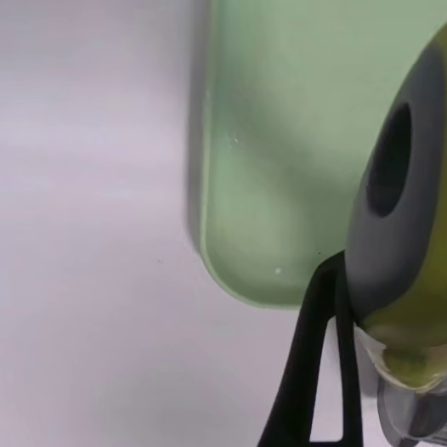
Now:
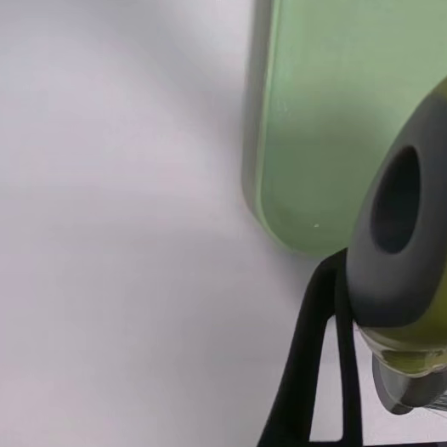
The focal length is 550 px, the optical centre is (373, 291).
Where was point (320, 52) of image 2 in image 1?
[276, 69]
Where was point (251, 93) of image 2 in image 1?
[193, 120]
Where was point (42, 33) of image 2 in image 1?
out of view
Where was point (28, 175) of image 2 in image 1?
out of view
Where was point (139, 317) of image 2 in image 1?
[75, 373]
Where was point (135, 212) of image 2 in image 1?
[61, 258]
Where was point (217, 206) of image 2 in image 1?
[158, 250]
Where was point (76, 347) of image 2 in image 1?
[5, 406]
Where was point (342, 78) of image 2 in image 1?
[305, 100]
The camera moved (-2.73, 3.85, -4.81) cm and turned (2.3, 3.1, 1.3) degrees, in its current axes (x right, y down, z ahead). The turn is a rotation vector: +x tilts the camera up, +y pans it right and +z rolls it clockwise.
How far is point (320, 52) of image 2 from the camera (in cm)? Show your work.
Same point in image 1: (276, 69)
Lens distortion: small
Without the rotation = (276, 69) rotated by (-2.3, -3.1, -1.3) degrees = (242, 95)
Disparity in x = 242 - 320 = -78 px
Pixels from centre = 242 - 373 = -131 px
Depth = (focal length × move right - pixels from centre × move ahead) / disparity = (550 × (-2.73) - (-131) × (-4.81)) / (-78) = (-1501.5 - 630.11) / (-78) = -2131.61 / (-78) = 27.3 cm
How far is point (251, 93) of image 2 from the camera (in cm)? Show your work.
Same point in image 1: (193, 120)
Lens distortion: small
Without the rotation = (193, 120) rotated by (-2.3, -3.1, -1.3) degrees = (158, 145)
Disparity in x = 158 - 251 = -93 px
Pixels from centre = 158 - 373 = -215 px
Depth = (focal length × move right - pixels from centre × move ahead) / disparity = (550 × (-2.73) - (-215) × (-4.81)) / (-93) = (-1501.5 - 1034.15) / (-93) = -2535.65 / (-93) = 27.3 cm
